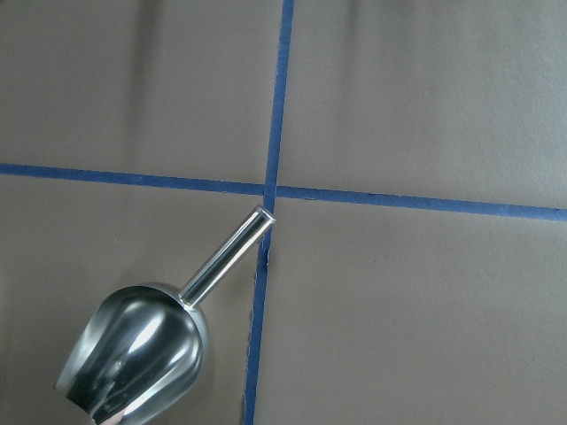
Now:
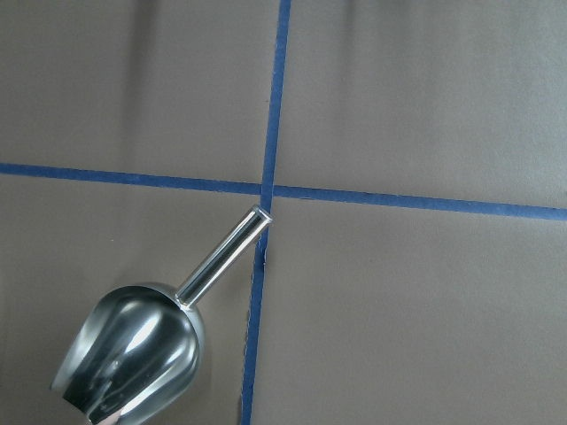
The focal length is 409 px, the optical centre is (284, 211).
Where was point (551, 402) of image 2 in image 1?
[554, 403]
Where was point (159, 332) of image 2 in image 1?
[162, 332]
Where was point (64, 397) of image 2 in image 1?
[67, 396]
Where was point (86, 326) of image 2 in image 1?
[90, 326]
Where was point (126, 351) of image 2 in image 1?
[129, 351]
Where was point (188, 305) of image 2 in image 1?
[191, 305]
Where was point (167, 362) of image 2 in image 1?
[171, 362]
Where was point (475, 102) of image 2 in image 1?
[478, 102]
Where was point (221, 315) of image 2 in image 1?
[224, 315]
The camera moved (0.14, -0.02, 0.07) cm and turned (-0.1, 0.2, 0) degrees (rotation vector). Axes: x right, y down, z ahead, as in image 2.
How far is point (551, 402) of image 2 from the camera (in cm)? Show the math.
Match in image 1: (554, 403)
Lens distortion: small
With the camera's turn undone = (554, 403) rotated by (0.1, -0.2, 0) degrees = (552, 402)
Disparity in x = 552 − 551 = 1 px, too small to triangulate
Estimated depth ≈ 33.9 cm
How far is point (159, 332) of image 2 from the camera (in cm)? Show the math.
Match in image 1: (162, 332)
Lens distortion: small
With the camera's turn undone = (162, 332) rotated by (0.1, -0.2, 0) degrees = (161, 331)
Disparity in x = 161 − 159 = 2 px, too small to triangulate
Estimated depth ≈ 32.2 cm
